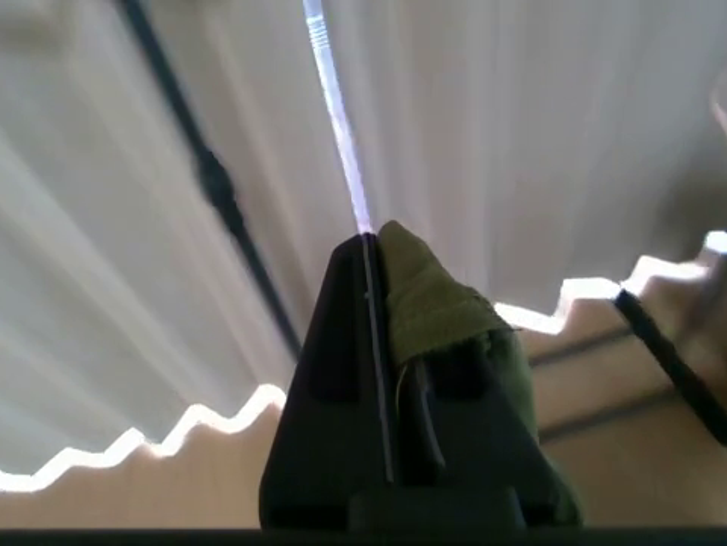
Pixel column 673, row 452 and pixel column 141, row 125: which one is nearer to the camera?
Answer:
pixel column 141, row 125
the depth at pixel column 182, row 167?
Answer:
~64.7 cm
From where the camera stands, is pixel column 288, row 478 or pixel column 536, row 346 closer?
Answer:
pixel column 288, row 478
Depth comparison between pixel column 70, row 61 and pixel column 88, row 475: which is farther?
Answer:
pixel column 88, row 475
